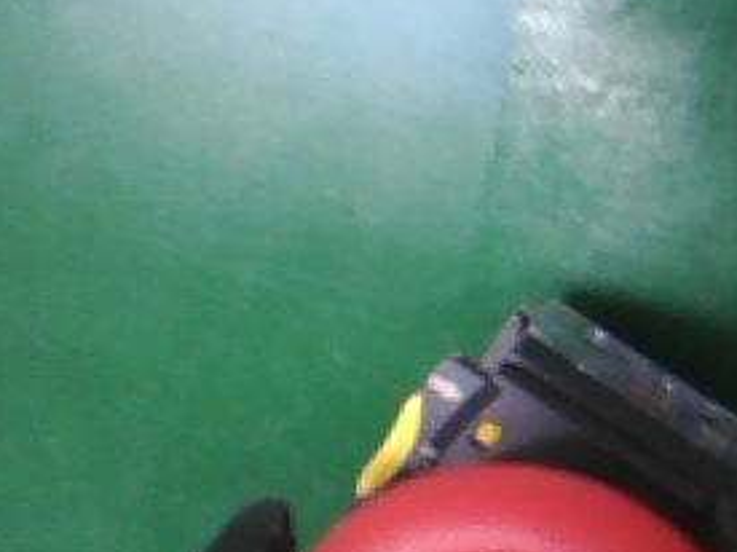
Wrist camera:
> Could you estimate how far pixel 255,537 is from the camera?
4.1 inches
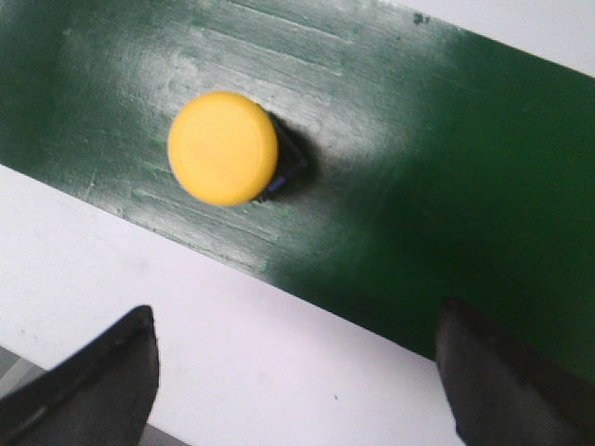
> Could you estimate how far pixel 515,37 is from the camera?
10.4 inches
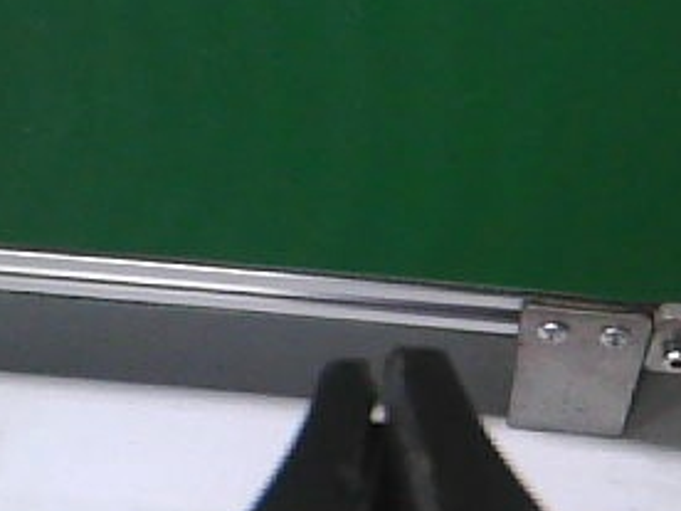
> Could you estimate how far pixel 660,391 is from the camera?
14.3 inches
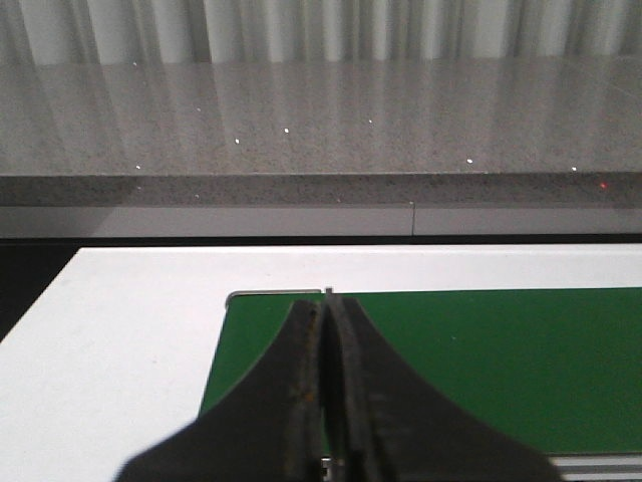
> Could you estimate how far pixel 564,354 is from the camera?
13.5 inches
